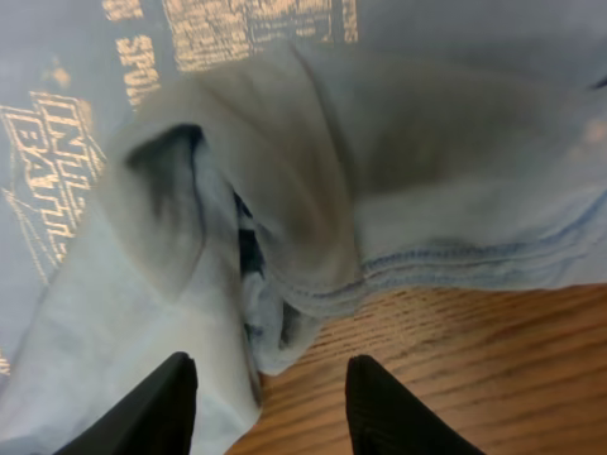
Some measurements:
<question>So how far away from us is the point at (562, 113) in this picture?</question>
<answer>Roughly 12.3 cm from the viewpoint.</answer>
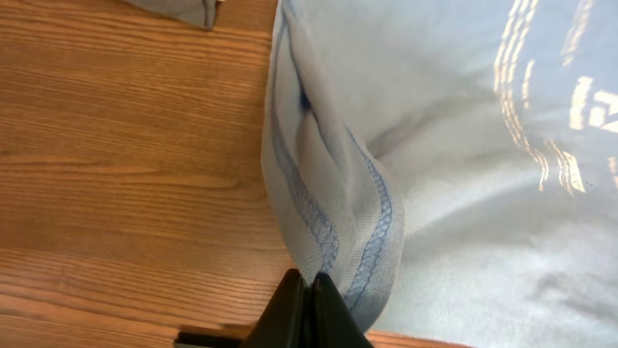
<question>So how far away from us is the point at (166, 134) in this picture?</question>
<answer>Roughly 35.0 cm from the viewpoint.</answer>
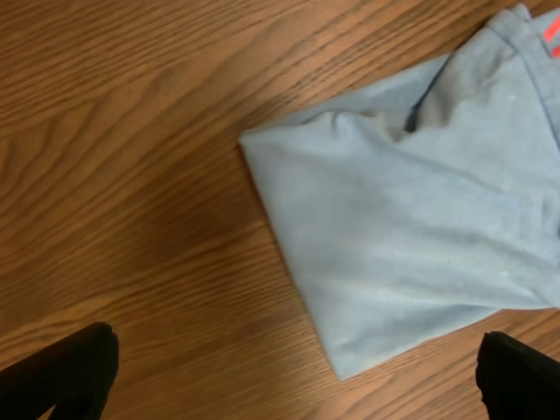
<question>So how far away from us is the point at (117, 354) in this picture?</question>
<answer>Roughly 10.1 cm from the viewpoint.</answer>
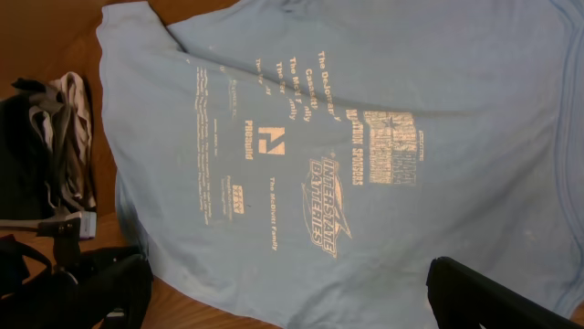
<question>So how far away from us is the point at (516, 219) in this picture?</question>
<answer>Roughly 28.2 cm from the viewpoint.</answer>
